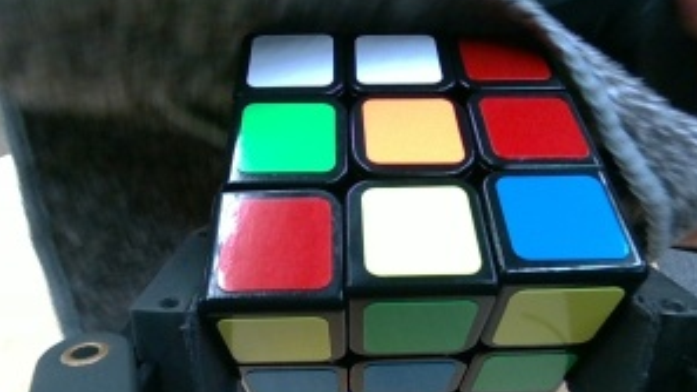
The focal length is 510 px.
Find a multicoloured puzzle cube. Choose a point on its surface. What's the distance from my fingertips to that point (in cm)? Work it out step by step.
Where the fingertips would meet: pixel (385, 282), depth ≈ 11.4 cm
Multicoloured puzzle cube: pixel (428, 261), depth ≈ 7.3 cm
Forward = object depth - fingertip depth = 7.3 - 11.4 = -4.1 cm
Right of the fingertips ≈ 0.3 cm
Down from the fingertips ≈ -0.6 cm
Distance = √(forward² + right² + down²) = √((-4.1)² + 0.3² + (-0.6)²) = 4.2 cm
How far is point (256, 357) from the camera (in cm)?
8.3
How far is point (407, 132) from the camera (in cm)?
8.7
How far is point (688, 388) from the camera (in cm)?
7.1
